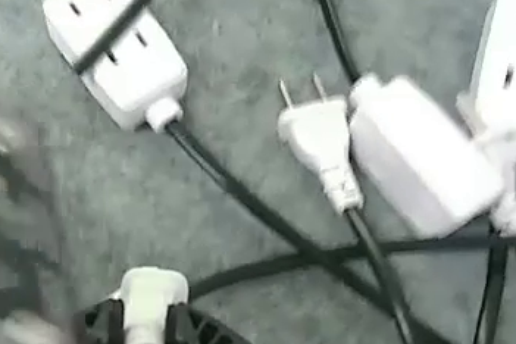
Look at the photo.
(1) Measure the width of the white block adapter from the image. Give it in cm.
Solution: Best guess: 3.2 cm.
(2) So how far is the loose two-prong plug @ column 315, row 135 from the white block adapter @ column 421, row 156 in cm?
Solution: That's roughly 3.4 cm.
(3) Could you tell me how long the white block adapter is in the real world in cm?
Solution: Somewhere around 5.5 cm.
